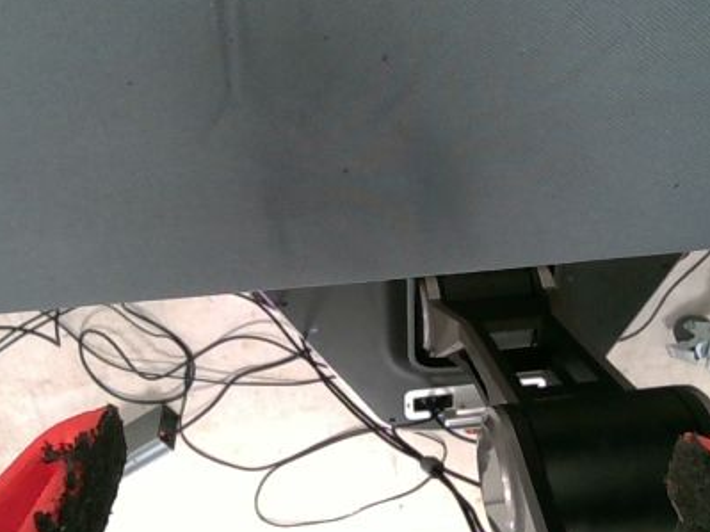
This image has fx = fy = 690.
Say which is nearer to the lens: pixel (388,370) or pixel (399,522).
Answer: pixel (388,370)
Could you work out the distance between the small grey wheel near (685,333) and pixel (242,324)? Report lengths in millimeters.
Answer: 848
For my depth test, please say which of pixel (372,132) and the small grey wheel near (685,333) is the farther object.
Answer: small grey wheel near (685,333)
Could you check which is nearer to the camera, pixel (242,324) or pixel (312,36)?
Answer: pixel (312,36)
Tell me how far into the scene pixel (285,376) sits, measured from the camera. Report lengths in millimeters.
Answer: 1376
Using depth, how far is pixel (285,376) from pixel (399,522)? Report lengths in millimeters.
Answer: 528
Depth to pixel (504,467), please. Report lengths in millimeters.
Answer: 529
